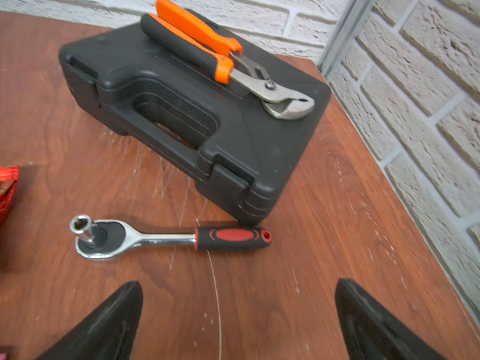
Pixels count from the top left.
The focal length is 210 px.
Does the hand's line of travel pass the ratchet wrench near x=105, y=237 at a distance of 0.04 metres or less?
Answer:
no
